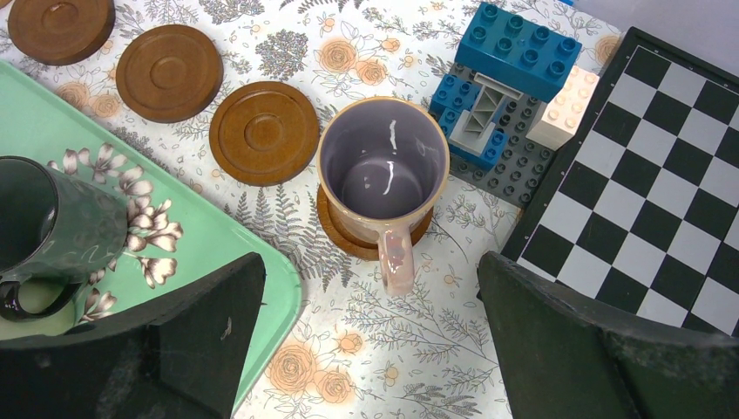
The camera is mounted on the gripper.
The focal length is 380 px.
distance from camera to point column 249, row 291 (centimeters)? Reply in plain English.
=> Somewhere near 13.3 cm.
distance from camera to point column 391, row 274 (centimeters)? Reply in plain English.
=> Somewhere near 24.9 cm.
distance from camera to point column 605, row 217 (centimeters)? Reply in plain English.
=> Somewhere near 33.6 cm.
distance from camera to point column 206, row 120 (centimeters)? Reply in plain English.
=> Somewhere near 38.8 cm.
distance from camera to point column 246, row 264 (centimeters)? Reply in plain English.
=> Somewhere near 13.0 cm.
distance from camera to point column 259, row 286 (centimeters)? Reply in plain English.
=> Somewhere near 14.5 cm.
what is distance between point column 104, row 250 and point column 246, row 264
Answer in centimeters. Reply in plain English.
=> Somewhere around 27.7 cm.
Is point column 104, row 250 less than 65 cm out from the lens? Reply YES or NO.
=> YES
